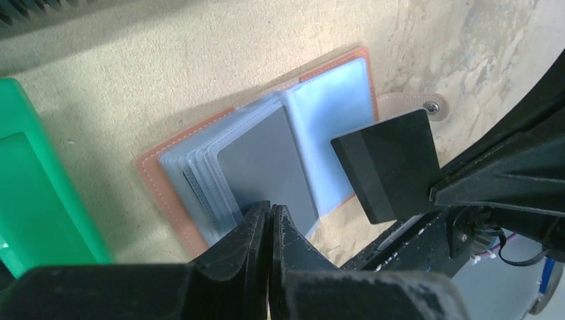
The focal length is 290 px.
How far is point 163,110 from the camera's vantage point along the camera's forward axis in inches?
5.46

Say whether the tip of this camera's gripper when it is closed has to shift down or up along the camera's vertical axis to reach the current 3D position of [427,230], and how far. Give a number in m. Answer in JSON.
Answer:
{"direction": "down", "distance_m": 0.052}

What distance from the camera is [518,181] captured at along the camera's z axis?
161mm

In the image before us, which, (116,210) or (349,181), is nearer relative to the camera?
(116,210)

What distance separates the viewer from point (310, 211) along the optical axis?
0.190m

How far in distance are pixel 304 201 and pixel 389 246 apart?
16.1cm

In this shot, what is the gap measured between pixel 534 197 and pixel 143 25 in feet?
0.738

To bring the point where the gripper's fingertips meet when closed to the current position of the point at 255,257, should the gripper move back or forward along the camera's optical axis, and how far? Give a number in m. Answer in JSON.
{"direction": "back", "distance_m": 0.067}

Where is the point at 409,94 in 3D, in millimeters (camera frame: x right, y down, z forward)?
(102, -57, 237)

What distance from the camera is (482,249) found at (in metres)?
0.408

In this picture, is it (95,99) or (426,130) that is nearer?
(95,99)

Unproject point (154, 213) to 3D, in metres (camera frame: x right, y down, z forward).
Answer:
(-0.070, 0.027, 0.150)

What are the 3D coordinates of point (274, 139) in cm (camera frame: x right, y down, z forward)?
(-0.7, -1.3, 15.7)

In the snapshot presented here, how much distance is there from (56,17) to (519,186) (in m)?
0.239

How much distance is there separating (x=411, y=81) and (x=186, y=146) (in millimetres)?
188

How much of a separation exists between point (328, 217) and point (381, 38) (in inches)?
5.46

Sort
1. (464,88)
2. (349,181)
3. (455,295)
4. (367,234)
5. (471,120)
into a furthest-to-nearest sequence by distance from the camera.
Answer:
(471,120) > (464,88) > (367,234) > (349,181) > (455,295)

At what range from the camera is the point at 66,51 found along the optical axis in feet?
0.370

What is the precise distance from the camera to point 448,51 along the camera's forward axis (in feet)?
0.824

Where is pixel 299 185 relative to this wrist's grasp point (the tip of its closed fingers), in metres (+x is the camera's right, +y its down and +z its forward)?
(0.016, -0.010, 0.030)

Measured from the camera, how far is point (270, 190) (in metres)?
0.161

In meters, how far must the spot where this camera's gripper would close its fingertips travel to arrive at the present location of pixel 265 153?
0.030

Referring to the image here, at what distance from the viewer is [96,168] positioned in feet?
0.426

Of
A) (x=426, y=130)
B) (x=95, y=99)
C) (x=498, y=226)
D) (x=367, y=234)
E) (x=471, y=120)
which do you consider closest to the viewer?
(x=95, y=99)

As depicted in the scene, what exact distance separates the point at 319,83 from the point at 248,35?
0.049 meters

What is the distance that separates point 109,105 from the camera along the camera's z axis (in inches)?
4.95
